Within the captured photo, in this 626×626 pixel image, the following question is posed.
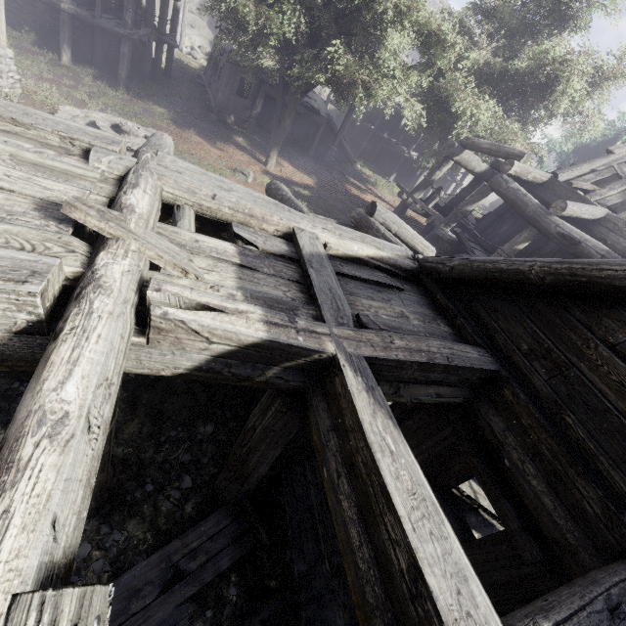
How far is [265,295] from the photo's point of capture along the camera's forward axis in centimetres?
316

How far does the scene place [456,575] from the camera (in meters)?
1.79

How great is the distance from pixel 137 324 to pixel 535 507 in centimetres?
442

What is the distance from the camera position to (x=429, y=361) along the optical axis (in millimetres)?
3434

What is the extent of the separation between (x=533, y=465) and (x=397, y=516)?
258 cm

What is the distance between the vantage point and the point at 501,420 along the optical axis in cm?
390

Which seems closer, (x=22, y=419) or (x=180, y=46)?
(x=22, y=419)

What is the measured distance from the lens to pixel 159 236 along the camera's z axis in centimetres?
298

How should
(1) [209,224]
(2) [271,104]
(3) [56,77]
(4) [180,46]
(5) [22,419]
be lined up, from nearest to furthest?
(5) [22,419]
(1) [209,224]
(3) [56,77]
(2) [271,104]
(4) [180,46]

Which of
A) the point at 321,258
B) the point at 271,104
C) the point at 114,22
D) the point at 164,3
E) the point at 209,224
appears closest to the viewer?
the point at 321,258

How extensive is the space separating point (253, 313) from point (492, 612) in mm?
2429

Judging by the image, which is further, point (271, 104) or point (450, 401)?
point (271, 104)

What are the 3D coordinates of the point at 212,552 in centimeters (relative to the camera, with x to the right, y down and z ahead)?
(-150, 358, 468)

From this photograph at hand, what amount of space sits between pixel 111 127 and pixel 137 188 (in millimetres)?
10703

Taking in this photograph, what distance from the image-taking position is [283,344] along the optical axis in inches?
104

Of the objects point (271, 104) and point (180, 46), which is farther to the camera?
point (180, 46)

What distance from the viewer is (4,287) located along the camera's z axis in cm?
184

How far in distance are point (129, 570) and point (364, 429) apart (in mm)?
4227

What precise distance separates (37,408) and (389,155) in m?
33.7

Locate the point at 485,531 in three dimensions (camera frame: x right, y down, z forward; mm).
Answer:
(3281, 4155, 5949)

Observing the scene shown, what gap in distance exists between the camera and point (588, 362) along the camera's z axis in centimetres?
336

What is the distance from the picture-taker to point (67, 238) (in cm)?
243

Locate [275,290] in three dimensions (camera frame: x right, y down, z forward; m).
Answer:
(-0.41, -0.24, 3.39)
